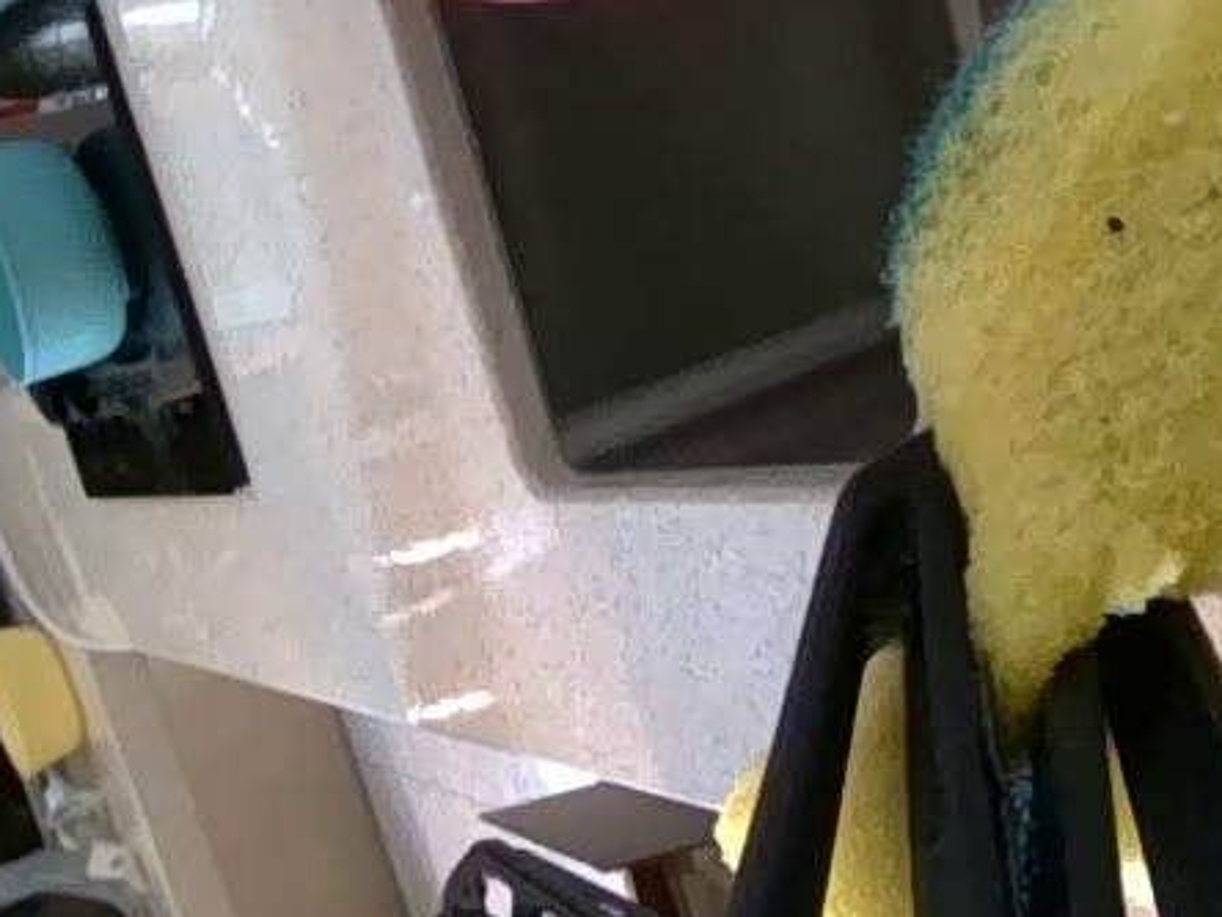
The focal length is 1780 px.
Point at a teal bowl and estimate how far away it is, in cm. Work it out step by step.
Pixel: (23, 210)
Endpoints: (6, 143), (66, 372)
Size in the image = √((66 − 6)² + (372 − 143)²) = 237 px
Actual size ≈ 10.9 cm
Depth = focal length × actual size / size in the image = 1780 × 10.9 / 237 = 81.9 cm
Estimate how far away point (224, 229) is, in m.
0.736
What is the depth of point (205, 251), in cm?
76.3
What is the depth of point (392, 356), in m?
0.638
